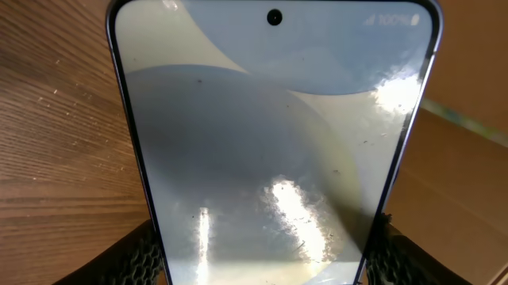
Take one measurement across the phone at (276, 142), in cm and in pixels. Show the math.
Physical span ≈ 7.5 cm
Endpoints: (132, 142), (406, 142)
Span in pixels = 406 - 132 = 274 px
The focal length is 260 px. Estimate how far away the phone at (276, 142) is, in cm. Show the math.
Depth = focal length · physical span / span in pixels = 260 · 7.5 / 274 = 7.1 cm
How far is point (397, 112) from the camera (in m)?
0.07
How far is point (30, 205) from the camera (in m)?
0.22
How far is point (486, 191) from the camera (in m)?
0.76
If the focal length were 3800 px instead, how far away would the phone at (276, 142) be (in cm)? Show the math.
Depth = focal length · physical span / span in pixels = 3800 · 7.5 / 274 = 104.0 cm
